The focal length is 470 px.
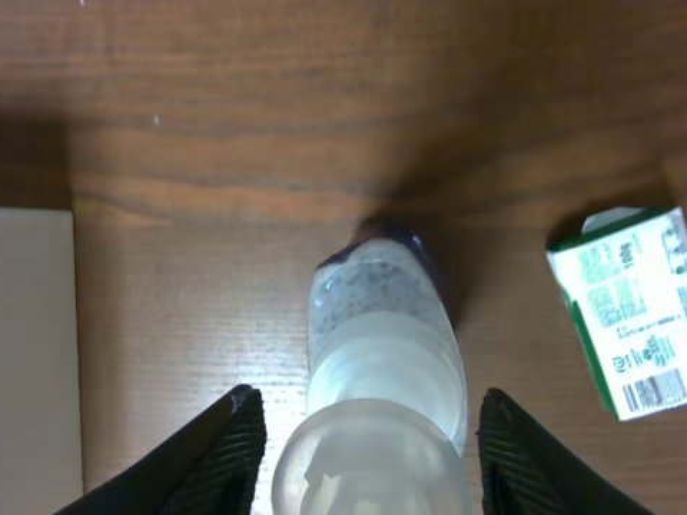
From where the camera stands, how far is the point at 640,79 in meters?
0.210

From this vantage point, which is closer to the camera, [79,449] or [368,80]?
[368,80]

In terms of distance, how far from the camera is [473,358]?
0.239 meters

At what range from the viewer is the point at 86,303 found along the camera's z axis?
266 millimetres

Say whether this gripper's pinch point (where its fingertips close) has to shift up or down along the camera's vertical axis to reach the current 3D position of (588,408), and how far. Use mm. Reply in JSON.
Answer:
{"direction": "down", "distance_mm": 44}

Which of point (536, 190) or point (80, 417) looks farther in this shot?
point (80, 417)

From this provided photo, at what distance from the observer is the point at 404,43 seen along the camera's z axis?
22.3 centimetres

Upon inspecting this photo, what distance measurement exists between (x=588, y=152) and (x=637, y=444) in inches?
6.01

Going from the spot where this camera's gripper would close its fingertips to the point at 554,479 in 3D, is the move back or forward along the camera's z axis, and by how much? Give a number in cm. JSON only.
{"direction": "back", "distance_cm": 3.6}

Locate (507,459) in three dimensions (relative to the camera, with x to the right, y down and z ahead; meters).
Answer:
(0.027, 0.033, 0.075)

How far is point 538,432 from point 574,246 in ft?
0.487

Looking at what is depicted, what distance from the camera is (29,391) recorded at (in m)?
0.243

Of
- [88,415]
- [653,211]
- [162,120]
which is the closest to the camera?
[653,211]

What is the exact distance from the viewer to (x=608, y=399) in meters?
0.210

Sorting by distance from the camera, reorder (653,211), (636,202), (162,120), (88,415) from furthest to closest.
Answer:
(88,415)
(162,120)
(636,202)
(653,211)

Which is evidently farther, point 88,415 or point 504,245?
point 88,415

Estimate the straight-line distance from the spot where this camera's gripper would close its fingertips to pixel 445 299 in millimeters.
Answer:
150

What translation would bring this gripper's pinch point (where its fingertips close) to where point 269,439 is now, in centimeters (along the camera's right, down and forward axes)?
(-4.5, 6.7, 16.6)

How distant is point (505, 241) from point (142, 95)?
0.661 ft

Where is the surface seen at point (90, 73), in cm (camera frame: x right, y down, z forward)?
(-13.2, -9.6, 24.7)

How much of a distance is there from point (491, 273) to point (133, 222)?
0.191 m

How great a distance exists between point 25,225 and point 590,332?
0.270m

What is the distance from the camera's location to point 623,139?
0.703 feet

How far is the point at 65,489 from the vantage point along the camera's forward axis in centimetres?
27.4

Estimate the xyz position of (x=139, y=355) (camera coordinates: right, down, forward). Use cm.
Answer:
(-11.4, 5.5, 26.6)

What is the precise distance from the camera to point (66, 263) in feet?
0.853

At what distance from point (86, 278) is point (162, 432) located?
0.097 m
